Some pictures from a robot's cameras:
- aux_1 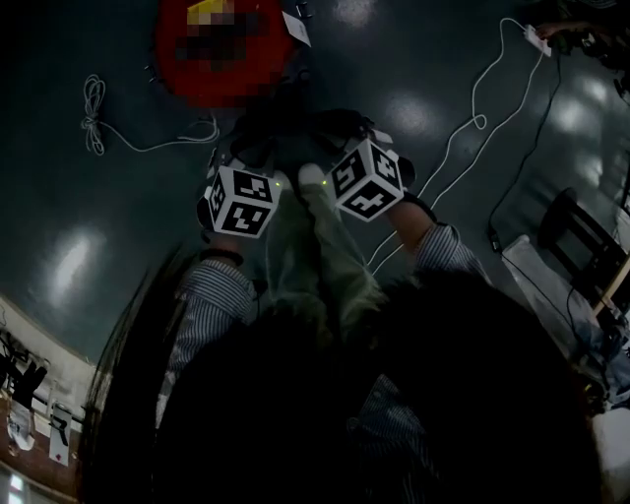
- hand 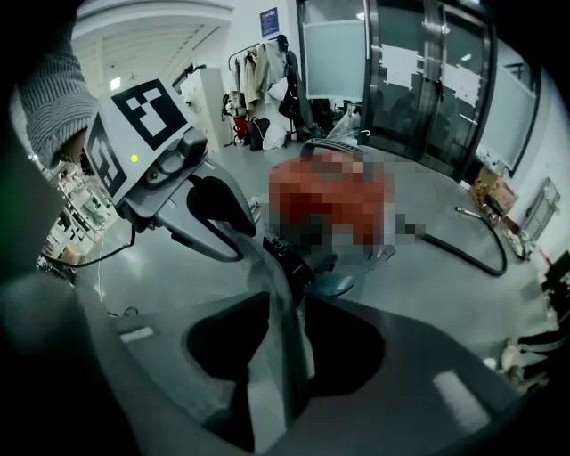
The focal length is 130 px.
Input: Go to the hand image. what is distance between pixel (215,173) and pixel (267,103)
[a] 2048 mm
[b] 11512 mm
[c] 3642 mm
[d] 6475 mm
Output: [a] 2048 mm
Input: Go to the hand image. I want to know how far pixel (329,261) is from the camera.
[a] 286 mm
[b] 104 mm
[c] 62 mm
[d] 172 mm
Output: [d] 172 mm
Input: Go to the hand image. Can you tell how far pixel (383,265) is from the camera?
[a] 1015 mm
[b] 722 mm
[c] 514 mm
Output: [c] 514 mm
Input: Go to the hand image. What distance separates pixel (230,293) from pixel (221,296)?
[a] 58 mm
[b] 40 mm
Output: [b] 40 mm
